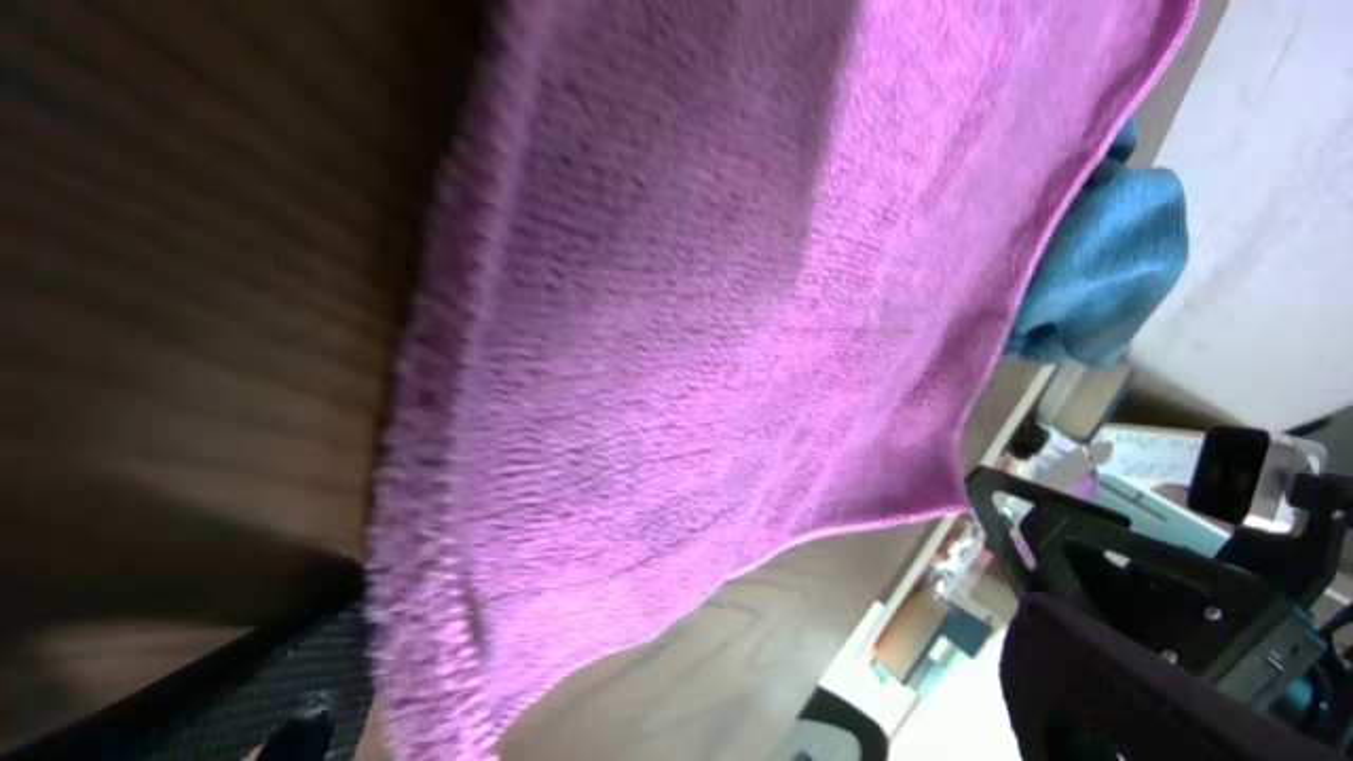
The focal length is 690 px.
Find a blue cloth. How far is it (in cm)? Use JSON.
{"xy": [1106, 275], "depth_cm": 31.6}
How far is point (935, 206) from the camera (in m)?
0.188
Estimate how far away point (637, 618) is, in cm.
18.2
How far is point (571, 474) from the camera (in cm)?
11.9
